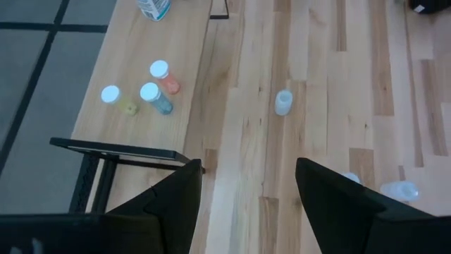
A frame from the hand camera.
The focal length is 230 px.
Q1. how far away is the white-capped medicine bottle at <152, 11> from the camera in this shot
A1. Roughly 41.2 cm

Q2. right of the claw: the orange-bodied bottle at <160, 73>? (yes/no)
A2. No

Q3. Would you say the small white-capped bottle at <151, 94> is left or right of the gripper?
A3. Left

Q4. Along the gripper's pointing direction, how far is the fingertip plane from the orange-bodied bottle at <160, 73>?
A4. Roughly 23.4 cm

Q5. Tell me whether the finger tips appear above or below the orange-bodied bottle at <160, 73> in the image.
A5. Below

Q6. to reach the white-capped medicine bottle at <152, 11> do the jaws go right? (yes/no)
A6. No

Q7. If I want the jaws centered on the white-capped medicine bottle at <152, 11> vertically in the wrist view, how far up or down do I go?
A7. Up 11.6 cm

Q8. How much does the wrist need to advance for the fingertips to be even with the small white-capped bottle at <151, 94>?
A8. Roughly 21.5 cm

